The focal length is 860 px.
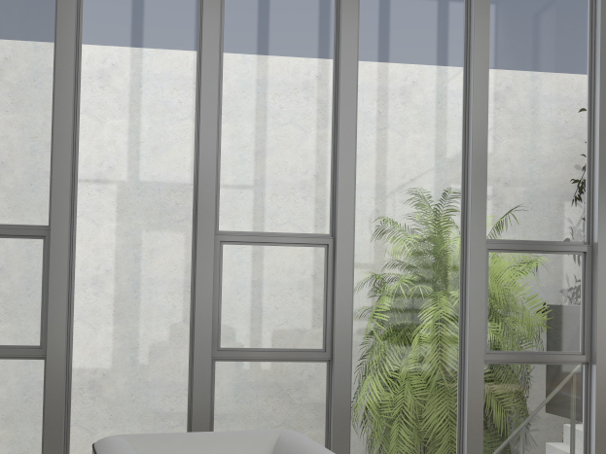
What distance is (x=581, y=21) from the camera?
6.13 metres

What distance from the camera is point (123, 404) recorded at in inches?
218

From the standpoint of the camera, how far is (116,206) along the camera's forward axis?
5619mm

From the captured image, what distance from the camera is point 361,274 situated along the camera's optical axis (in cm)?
581

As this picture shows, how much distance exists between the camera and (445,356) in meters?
5.85

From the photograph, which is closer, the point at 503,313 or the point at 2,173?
the point at 2,173

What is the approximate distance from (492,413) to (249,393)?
1.68 metres

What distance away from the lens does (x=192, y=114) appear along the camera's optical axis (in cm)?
573

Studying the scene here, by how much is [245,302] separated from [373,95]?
1648mm

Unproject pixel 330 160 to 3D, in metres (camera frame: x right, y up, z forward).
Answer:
(0.18, 0.44, 5.83)

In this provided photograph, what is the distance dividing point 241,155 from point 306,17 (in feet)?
3.41

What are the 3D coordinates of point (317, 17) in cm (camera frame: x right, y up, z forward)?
(10, 141, 588)

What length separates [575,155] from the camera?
6.07m

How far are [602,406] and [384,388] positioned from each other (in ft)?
4.97

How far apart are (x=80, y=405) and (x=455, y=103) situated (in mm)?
3221

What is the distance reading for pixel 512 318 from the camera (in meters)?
5.93

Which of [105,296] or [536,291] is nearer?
[105,296]

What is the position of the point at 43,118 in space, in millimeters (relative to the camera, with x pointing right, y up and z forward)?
(-1669, 699, 5594)

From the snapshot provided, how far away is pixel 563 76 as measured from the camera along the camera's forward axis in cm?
609

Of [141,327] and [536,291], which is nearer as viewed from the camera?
[141,327]

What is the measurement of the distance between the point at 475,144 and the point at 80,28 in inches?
107
